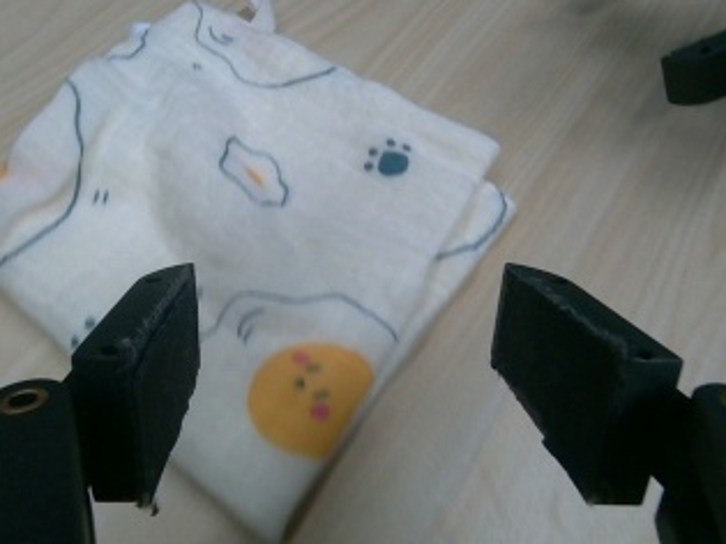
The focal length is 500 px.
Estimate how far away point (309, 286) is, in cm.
15.6
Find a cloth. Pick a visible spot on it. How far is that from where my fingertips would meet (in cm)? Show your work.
Where the fingertips would meet: at (349, 296), depth ≈ 11.2 cm
Cloth: at (254, 233), depth ≈ 16.1 cm
Forward = object depth − fingertip depth = 16.1 − 11.2 = 4.9 cm
Right of the fingertips ≈ -2.6 cm
Down from the fingertips ≈ -1.7 cm
Total distance = √(forward² + right² + down²) = √(4.9² + (-2.6)² + (-1.7)²) = 5.8 cm
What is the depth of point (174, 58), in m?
0.195
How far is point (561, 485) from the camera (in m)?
0.138
